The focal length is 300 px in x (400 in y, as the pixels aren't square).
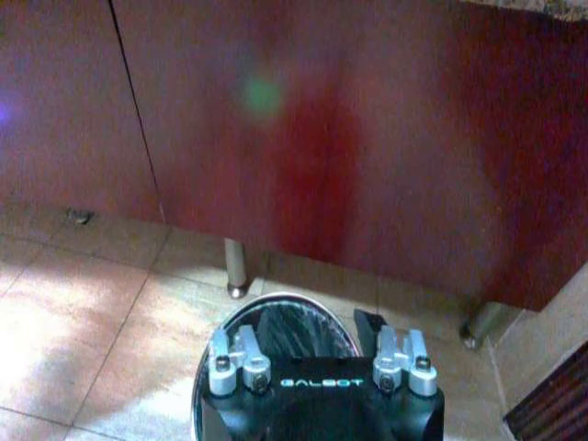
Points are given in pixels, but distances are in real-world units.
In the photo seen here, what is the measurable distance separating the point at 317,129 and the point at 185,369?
0.51m

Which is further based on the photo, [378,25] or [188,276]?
[188,276]

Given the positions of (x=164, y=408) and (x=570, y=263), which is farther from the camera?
(x=164, y=408)

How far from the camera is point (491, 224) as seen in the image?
48.8 centimetres

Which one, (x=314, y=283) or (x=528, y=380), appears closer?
(x=528, y=380)

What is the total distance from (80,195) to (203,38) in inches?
16.06

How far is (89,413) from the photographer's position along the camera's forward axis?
1.997 ft

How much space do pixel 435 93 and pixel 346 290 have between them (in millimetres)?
486

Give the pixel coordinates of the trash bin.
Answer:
(285, 322)

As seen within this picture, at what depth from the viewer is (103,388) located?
0.64m

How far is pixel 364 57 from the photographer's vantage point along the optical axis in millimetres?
384

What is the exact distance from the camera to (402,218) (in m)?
0.51

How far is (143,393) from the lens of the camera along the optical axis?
639mm

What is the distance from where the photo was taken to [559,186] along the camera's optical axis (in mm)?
433

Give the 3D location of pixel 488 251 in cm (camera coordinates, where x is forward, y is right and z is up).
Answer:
(51.7, 33.3, -3.3)

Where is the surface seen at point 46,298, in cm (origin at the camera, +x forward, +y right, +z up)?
(73.3, -61.8, -13.4)

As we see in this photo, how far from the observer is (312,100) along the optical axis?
16.77 inches

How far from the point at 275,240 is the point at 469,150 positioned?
1.147 feet
